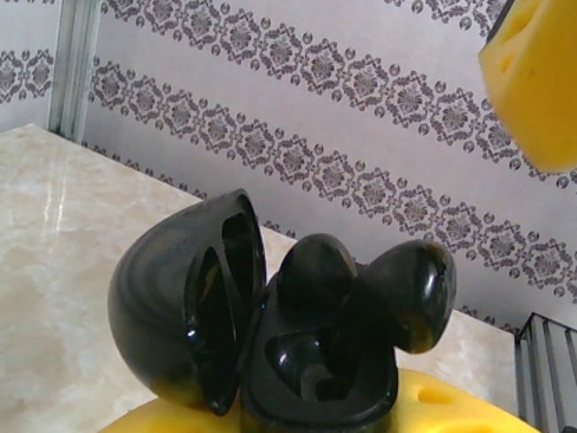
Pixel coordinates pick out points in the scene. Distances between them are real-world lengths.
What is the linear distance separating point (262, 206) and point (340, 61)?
0.763ft

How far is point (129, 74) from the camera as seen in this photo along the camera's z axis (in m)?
0.80

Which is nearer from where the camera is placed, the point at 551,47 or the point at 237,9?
the point at 551,47

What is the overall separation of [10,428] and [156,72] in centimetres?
53.8

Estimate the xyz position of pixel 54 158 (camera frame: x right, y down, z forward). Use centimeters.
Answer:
(-29.9, -7.4, 71.2)

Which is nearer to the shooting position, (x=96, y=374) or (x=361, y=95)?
(x=96, y=374)

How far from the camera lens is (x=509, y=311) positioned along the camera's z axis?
711 millimetres

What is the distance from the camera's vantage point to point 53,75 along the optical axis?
2.624 ft

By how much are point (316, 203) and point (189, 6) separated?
1.036 ft

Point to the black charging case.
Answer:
(304,387)

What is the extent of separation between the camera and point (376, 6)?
2.120ft

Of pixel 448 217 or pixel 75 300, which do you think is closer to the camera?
pixel 75 300

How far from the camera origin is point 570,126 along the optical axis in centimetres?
9.0

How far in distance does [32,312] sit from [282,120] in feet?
1.32

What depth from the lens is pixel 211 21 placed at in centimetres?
72.6

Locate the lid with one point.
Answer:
[181,312]

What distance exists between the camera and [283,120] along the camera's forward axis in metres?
0.74

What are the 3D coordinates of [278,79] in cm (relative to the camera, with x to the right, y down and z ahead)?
(-1.3, -18.1, 72.0)

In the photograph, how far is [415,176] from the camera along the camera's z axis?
0.70 meters
